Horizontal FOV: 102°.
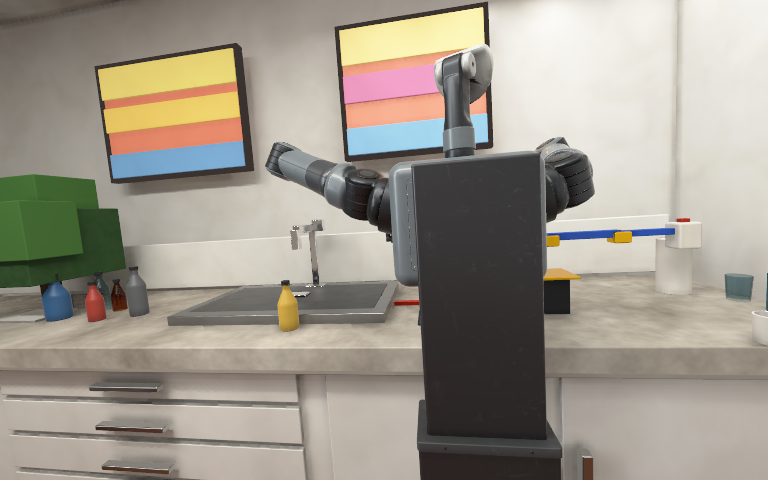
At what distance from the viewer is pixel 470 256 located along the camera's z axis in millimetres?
458

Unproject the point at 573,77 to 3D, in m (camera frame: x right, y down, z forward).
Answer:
(1.156, -0.992, 1.887)

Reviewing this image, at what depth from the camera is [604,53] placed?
1851mm

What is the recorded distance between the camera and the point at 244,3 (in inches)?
84.20

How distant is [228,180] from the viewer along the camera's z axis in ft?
7.487

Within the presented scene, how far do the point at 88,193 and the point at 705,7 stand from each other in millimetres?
3440

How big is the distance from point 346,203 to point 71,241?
164.6 centimetres

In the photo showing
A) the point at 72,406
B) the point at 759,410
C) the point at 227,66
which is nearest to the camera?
the point at 759,410

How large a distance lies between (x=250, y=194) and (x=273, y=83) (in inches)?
31.30

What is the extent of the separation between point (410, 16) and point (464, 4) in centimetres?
38.5

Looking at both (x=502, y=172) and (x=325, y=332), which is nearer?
(x=502, y=172)

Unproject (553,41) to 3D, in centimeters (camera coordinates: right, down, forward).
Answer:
(103.3, -120.9, 188.4)

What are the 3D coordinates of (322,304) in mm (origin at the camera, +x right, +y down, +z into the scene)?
(-256, 268, 1285)

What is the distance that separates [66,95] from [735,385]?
4.074 m

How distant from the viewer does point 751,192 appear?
4.674 feet

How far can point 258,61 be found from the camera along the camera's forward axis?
2.163m

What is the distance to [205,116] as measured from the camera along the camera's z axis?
6.856ft

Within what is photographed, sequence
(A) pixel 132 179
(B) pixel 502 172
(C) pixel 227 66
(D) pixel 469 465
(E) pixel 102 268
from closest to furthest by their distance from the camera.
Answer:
(B) pixel 502 172
(D) pixel 469 465
(E) pixel 102 268
(C) pixel 227 66
(A) pixel 132 179

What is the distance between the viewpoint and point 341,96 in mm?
1949

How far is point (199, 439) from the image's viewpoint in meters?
1.138

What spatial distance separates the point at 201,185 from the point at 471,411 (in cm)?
246.8

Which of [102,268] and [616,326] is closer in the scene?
[616,326]

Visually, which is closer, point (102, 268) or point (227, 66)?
point (102, 268)
